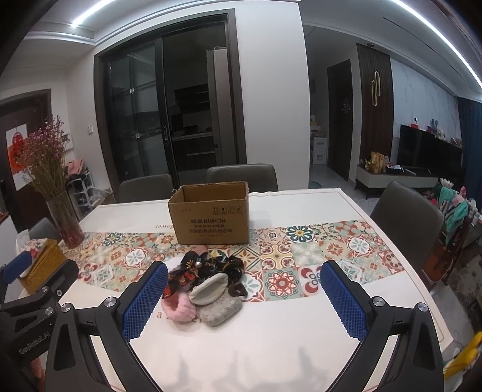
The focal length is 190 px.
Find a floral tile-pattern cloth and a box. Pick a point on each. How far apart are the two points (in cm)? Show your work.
Floral tile-pattern cloth: pixel (283, 260), depth: about 49.1 cm
Box: pixel (208, 214), depth: about 51.5 cm
Offset in the image plane: about 24.5 cm
Depth offset = 51.5 - 49.1 = 2.4 cm
Total distance = sqrt(offset in the image plane^2 + depth offset^2) = sqrt(24.5^2 + 2.4^2) = 24.6 cm
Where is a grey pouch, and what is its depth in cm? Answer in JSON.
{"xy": [214, 313], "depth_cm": 33.1}
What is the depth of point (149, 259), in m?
0.521
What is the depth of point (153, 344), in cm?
27.9
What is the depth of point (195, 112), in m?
3.383
